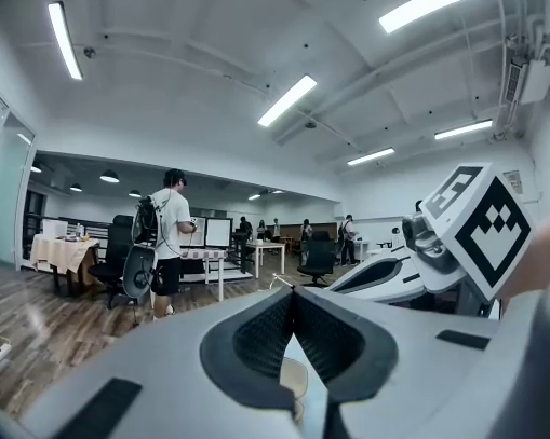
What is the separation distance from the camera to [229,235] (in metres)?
2.30

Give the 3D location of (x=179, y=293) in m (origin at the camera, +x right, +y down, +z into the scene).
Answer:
(-1.442, 1.133, 2.212)

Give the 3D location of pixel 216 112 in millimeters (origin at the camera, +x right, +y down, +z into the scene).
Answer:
(-1322, -2322, 3087)

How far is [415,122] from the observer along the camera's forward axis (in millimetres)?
2402

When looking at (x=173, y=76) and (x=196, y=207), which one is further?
(x=196, y=207)

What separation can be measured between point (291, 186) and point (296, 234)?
1.92 metres

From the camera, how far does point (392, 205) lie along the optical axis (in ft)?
12.96

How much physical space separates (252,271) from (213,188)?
3.31 meters

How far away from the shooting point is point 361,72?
1824 millimetres

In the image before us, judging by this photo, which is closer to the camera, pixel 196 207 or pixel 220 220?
pixel 220 220

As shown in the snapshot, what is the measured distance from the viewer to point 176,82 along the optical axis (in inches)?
88.41

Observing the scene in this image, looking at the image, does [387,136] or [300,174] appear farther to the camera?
[300,174]

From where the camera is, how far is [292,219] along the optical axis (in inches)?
225.10

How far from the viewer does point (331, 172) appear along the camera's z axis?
514.9 cm

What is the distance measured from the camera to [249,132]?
355.0 cm

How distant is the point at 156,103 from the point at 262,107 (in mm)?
2167

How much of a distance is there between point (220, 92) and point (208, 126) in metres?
0.76

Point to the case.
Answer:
(293, 378)
